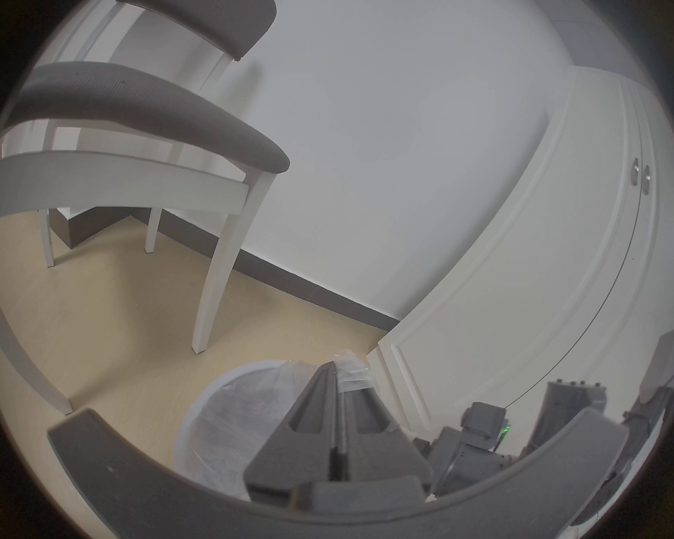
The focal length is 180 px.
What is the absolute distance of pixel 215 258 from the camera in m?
0.241

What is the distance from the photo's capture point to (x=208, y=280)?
0.257 meters

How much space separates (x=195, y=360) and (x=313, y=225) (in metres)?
0.513

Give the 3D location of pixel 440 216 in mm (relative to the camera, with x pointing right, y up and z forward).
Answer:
(425, 217, 660)

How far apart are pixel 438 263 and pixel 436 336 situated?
42.7 cm

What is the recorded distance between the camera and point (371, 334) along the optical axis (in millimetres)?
850

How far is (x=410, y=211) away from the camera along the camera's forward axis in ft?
2.074

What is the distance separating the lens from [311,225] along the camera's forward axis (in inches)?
23.62

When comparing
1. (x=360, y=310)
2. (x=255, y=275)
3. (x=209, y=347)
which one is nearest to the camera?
(x=209, y=347)

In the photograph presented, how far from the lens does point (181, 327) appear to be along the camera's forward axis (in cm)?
34.3

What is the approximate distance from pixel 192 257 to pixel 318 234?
45.3cm

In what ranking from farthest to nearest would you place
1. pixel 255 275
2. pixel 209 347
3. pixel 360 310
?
pixel 360 310 → pixel 255 275 → pixel 209 347

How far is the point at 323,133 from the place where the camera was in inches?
17.97

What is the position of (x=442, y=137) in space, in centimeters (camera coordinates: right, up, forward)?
(37.5, 46.9, 49.7)

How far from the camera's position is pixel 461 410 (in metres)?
0.312

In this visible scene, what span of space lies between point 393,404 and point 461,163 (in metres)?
0.900

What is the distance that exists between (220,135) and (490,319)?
58.9 centimetres

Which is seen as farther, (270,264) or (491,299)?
(270,264)

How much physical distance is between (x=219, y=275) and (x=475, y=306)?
586 millimetres

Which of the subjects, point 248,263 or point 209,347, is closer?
point 209,347

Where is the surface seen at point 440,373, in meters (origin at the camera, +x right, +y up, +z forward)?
(0.283, -0.284, 0.410)

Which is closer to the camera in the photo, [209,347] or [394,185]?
[209,347]

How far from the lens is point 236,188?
178mm
